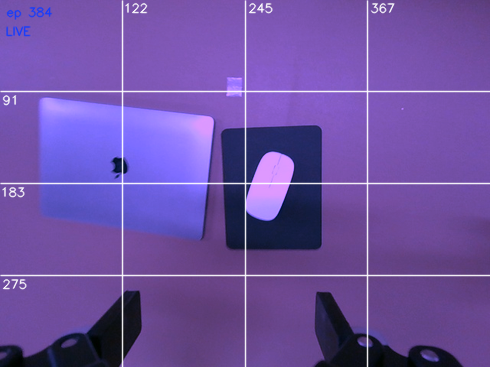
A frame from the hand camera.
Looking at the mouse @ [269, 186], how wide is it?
2.3 inches or so.

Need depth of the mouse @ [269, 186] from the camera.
Its depth is about 19.2 inches.

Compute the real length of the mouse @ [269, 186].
About 4.6 inches, I think.

